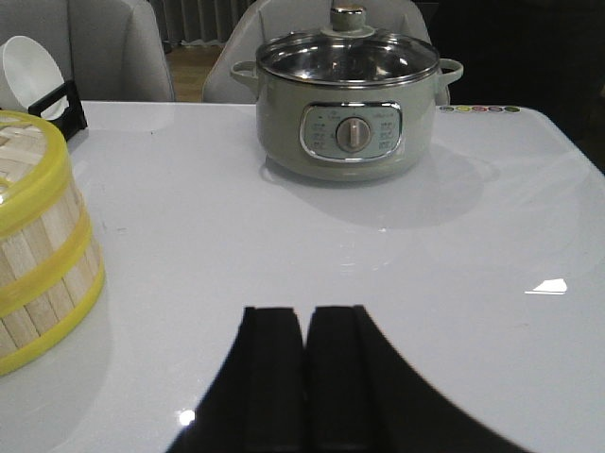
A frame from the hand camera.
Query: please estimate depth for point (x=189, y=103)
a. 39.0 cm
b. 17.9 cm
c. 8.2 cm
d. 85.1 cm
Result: d
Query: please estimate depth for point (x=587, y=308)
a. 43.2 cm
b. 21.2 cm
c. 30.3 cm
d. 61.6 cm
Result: a
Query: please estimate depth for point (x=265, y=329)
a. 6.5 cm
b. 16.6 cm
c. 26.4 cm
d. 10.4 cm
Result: d
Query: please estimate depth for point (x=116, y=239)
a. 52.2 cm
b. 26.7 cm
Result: a
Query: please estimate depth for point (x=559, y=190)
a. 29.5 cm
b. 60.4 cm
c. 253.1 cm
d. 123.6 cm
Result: b
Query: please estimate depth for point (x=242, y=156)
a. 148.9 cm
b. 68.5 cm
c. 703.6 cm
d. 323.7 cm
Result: b
